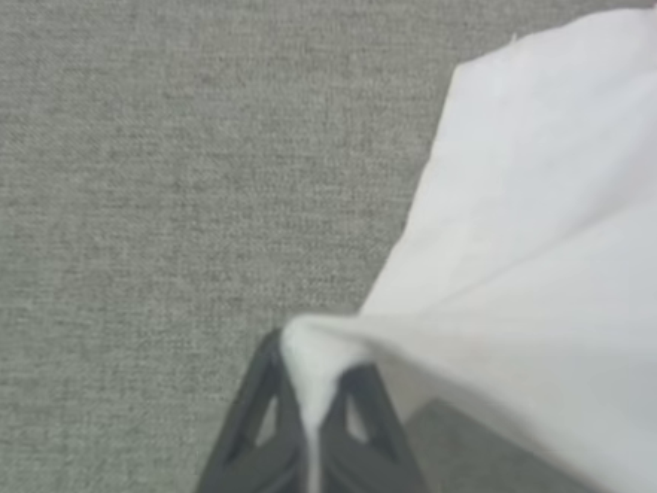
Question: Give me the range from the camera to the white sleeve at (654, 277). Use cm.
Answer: 14.4 centimetres

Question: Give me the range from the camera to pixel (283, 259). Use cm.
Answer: 15.6 centimetres

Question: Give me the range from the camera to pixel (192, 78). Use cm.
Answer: 18.1 centimetres

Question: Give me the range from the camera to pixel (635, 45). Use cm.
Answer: 18.4 centimetres

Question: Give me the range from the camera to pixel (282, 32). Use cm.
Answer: 18.9 centimetres

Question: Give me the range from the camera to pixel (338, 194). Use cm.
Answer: 16.4 centimetres

